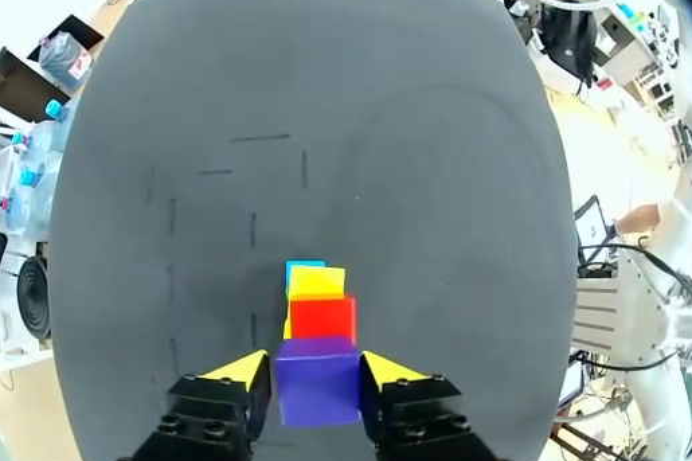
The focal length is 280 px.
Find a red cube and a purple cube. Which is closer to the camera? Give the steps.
Red cube: pixel (323, 317), depth ≈ 12.6 cm
Purple cube: pixel (316, 383), depth ≈ 9.4 cm
Depths: 9.4 < 12.6
Closer to the camera: purple cube
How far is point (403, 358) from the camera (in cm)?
23.6
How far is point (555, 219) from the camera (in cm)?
24.3
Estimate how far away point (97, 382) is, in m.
0.24
